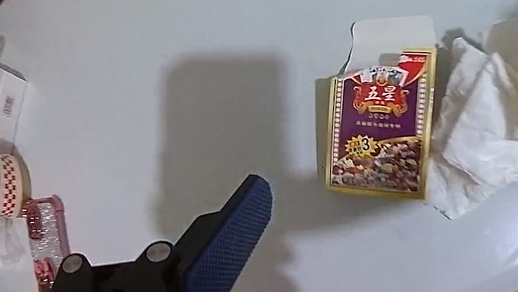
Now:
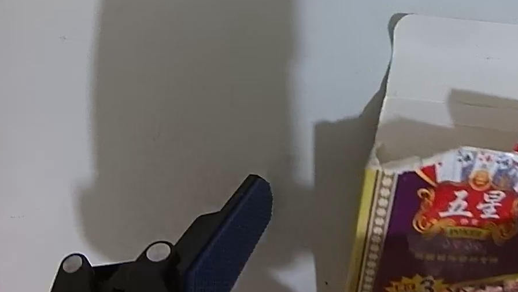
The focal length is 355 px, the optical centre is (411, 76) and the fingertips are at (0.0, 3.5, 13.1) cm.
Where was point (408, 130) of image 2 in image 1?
[355, 70]
